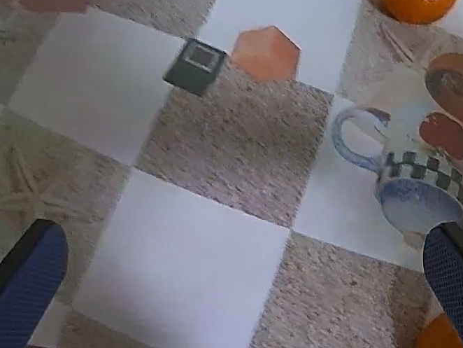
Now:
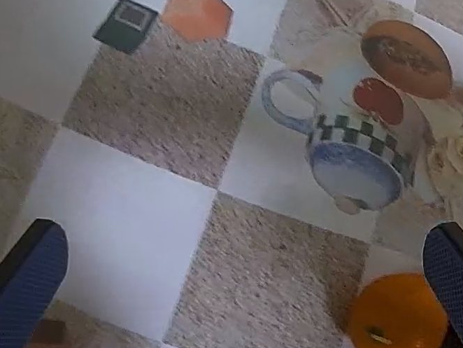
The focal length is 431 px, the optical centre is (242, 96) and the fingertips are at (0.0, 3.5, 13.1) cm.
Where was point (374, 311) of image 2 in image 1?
[440, 343]
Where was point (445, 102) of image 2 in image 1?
out of view
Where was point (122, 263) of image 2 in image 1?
[197, 302]
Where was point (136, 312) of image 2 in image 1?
out of view
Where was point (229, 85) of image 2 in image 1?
[300, 125]
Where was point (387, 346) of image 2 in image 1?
out of view
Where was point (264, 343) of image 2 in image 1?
out of view
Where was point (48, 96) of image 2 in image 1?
[119, 139]
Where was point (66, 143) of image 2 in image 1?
[140, 185]
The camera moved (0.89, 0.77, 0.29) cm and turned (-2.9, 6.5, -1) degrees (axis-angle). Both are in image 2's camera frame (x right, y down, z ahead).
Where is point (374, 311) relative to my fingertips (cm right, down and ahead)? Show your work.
In image 1: (440, 343)
Lens distortion: too large to triangulate
Depth: about 12.9 cm
Right of the camera: about 4.5 cm
Down from the camera: about 7.3 cm
Offset = (right, down, depth) - fingertips = (4.5, 7.3, 12.9) - (0.0, 3.5, 13.1) = (4.5, 3.8, -0.2) cm
Between the fingers? no
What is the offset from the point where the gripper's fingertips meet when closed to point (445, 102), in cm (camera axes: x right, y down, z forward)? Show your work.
In image 1: out of view, so can't triangulate
Depth: about 19.6 cm
Right of the camera: about 10.0 cm
Down from the camera: about 0.3 cm
Offset = (right, down, depth) - fingertips = (10.0, 0.3, 19.6) - (0.0, 3.5, 13.1) = (10.0, -3.2, 6.5) cm
Between the fingers? no
